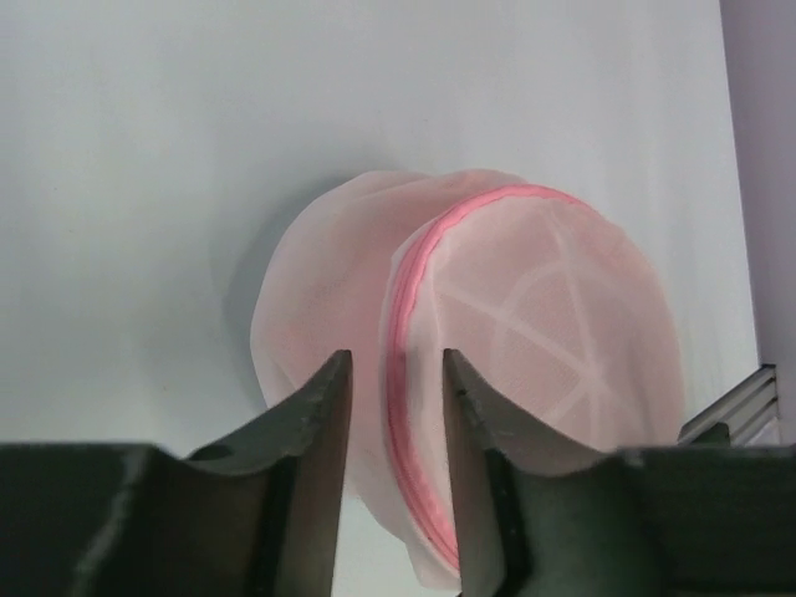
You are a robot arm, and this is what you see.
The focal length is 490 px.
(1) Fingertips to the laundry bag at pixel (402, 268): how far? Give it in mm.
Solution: 29 mm
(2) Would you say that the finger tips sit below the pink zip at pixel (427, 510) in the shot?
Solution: nope
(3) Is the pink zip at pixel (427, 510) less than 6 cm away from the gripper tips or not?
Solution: yep
